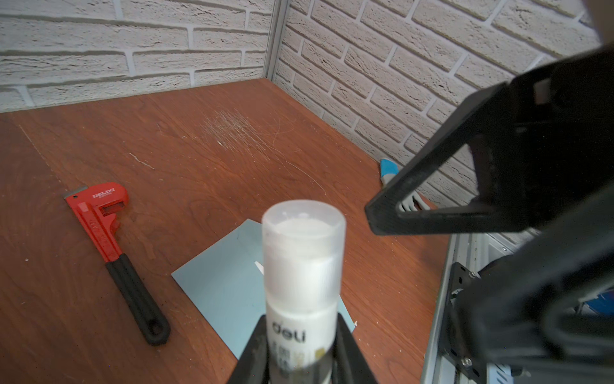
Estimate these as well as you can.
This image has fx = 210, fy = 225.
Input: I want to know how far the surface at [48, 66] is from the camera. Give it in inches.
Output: 14.8
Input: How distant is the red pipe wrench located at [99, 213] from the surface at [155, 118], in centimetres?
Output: 24.5
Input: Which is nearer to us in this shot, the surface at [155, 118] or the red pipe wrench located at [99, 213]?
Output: red pipe wrench located at [99, 213]
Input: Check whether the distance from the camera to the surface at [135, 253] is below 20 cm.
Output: no
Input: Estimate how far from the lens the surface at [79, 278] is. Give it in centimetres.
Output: 24.5
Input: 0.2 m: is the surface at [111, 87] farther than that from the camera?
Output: yes
